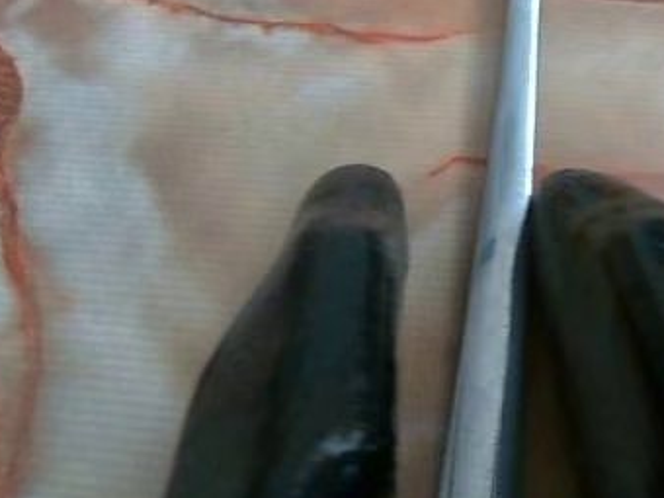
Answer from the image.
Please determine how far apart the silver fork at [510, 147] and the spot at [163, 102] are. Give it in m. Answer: 0.051
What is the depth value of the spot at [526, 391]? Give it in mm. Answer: 93
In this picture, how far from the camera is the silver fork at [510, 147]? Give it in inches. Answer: 4.3
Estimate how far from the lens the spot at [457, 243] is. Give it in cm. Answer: 10.4
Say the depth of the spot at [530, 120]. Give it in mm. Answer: 110
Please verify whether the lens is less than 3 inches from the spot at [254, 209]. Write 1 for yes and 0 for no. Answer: 0
